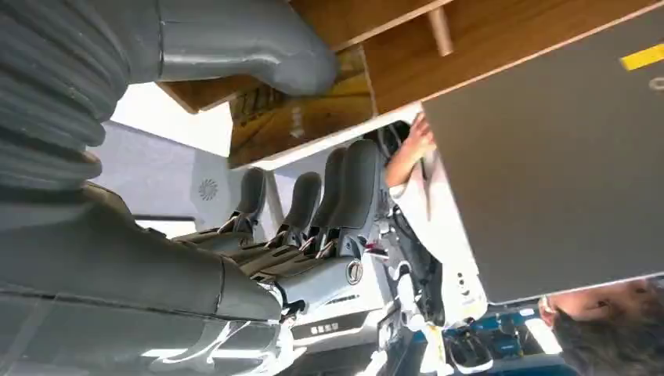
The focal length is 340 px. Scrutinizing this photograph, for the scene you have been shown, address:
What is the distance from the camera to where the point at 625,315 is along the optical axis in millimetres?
497

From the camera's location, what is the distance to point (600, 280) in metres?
0.20

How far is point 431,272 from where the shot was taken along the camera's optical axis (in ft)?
6.16

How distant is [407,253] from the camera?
1.88 m

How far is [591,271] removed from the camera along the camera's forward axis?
20.6cm

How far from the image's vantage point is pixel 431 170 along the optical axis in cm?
83.1

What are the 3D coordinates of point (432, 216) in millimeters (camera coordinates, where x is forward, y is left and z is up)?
(832, -246, -64)

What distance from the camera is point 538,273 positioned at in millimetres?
218

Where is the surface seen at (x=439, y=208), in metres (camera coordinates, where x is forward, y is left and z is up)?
(0.811, -0.257, -0.044)

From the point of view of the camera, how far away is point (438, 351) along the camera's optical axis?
1.90m

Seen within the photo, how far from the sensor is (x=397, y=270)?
72.84 inches
